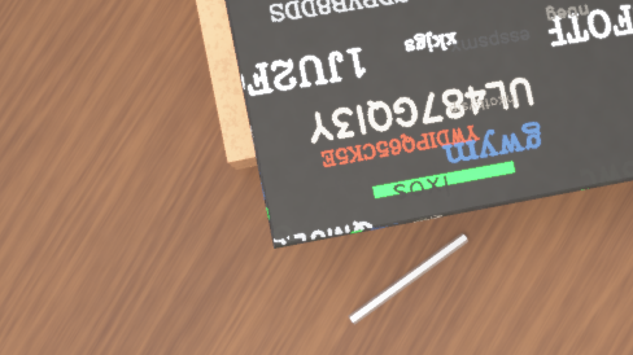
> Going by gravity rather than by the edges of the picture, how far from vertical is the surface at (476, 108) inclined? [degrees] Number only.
81
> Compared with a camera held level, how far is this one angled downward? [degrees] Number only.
81
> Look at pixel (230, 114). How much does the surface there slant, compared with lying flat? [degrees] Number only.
0
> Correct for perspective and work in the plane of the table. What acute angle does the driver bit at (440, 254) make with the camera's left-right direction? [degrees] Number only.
36
